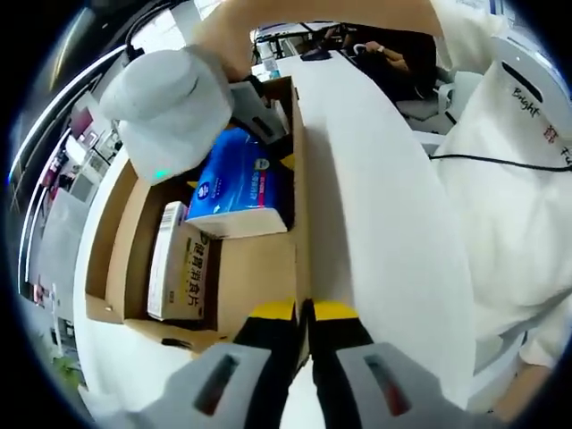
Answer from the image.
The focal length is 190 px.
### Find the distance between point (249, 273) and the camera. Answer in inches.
7.1 inches

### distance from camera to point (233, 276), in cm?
18.3 centimetres

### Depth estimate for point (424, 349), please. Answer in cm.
11.2 centimetres

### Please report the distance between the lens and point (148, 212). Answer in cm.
14.8 centimetres

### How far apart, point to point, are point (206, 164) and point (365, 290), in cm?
20.4 centimetres

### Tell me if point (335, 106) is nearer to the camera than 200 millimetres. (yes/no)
No

